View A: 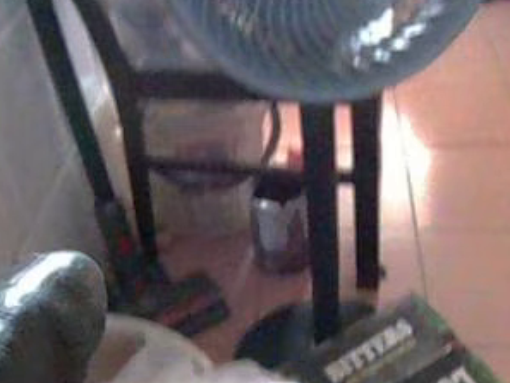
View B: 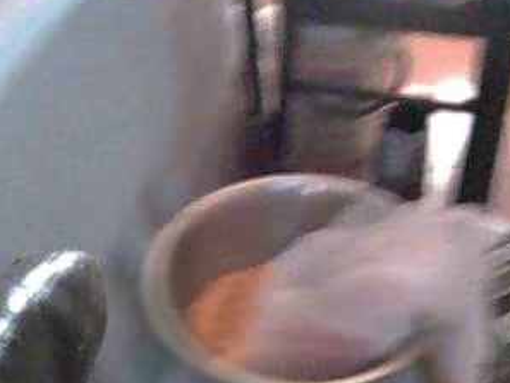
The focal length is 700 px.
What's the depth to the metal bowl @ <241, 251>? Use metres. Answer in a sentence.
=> The camera is separated from the metal bowl @ <241, 251> by 0.772 meters.
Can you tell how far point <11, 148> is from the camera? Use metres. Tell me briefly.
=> The z-distance from the camera to point <11, 148> is 0.455 meters.
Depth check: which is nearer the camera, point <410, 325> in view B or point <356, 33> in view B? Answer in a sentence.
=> Of point <410, 325> in view B and point <356, 33> in view B, the one in front from the camera's view is point <410, 325> in view B.
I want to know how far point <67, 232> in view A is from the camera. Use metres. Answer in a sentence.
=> Looking through the camera, point <67, 232> in view A is about 0.993 meters away.
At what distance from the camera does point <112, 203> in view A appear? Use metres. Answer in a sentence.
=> In camera coordinates, point <112, 203> in view A has a depth of 1.012 meters.
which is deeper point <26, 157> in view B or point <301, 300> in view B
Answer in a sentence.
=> Checking point <26, 157> in view B against point <301, 300> in view B, the farther from the camera turns out to be point <301, 300> in view B.
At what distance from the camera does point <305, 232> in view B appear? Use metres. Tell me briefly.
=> Point <305, 232> in view B sits 0.773 meters from the camera.
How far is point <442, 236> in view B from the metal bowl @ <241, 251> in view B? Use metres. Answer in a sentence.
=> The segment joining point <442, 236> in view B and the metal bowl @ <241, 251> in view B has a length of 0.251 meters.
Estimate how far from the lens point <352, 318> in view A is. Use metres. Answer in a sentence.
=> The image puts point <352, 318> in view A at a depth of 1.015 meters.
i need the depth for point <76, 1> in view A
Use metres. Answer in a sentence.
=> From the lens, point <76, 1> in view A is about 0.904 meters away.
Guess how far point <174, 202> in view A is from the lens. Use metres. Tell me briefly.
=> The depth of point <174, 202> in view A is 1.151 meters.
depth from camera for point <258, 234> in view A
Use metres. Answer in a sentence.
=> The distance between the camera and point <258, 234> in view A comes out to 1.129 meters.
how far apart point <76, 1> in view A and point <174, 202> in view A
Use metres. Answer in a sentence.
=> The 3D distance between point <76, 1> in view A and point <174, 202> in view A comes to 0.366 meters.
